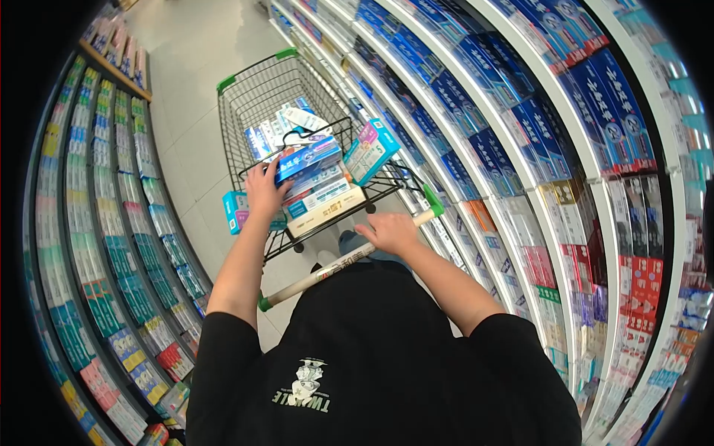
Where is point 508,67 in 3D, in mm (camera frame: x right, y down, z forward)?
(383, -467, 437)

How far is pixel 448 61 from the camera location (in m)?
0.485

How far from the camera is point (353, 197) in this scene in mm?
635

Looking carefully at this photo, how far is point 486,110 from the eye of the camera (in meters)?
0.503

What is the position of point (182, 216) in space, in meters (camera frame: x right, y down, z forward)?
(-1.504, -0.112, 1.317)

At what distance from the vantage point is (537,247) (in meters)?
0.658

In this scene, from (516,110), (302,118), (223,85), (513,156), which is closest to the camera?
(516,110)

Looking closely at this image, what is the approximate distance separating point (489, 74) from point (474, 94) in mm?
85

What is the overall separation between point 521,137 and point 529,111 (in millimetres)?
84

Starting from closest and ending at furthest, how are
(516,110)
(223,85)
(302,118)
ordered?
(516,110) < (223,85) < (302,118)

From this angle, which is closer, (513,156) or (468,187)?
(513,156)

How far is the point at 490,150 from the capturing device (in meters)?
0.624

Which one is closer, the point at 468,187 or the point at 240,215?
the point at 240,215

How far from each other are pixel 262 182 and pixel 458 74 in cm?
59.6

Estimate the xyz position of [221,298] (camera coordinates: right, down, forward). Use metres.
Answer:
(-0.249, 0.110, 0.300)

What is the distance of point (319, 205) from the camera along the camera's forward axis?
2.030ft

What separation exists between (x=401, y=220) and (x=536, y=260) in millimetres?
603

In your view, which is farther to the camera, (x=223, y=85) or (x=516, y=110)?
(x=223, y=85)

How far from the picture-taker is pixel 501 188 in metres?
0.683

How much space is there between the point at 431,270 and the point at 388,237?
128 millimetres

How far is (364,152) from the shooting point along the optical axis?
64.9 cm

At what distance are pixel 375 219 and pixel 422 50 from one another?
595 millimetres

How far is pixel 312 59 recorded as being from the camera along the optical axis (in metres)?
1.202
